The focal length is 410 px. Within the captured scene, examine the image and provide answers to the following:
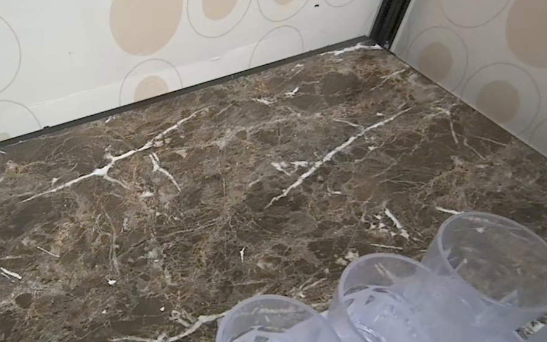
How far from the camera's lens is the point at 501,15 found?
0.713m

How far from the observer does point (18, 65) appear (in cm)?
47.5

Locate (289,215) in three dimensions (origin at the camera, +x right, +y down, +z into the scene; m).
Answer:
(0.013, 0.047, 0.480)

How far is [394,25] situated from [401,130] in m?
0.273

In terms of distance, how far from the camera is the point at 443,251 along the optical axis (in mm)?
355

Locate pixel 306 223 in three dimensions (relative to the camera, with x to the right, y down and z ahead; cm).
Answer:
(3.1, 5.4, 47.8)

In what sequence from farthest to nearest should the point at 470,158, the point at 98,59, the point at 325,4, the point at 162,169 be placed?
the point at 325,4, the point at 470,158, the point at 98,59, the point at 162,169

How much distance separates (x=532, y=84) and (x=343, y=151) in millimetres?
292

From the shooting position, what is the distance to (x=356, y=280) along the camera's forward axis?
341 millimetres

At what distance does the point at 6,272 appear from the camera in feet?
1.158

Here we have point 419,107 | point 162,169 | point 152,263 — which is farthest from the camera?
point 419,107

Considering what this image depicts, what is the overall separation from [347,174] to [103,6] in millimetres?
358

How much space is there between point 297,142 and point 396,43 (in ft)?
1.189

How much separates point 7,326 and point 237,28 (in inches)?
20.03

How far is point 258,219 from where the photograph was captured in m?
0.469

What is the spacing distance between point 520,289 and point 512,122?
40.2cm

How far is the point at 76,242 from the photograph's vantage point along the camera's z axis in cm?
39.5

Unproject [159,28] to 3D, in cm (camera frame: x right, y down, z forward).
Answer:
(-15.9, -18.5, 57.8)

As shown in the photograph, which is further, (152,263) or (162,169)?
(162,169)

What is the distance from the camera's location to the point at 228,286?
1.315ft

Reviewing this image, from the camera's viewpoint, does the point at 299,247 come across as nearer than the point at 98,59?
Yes

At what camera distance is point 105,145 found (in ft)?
1.650

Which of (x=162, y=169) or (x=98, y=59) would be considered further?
(x=98, y=59)
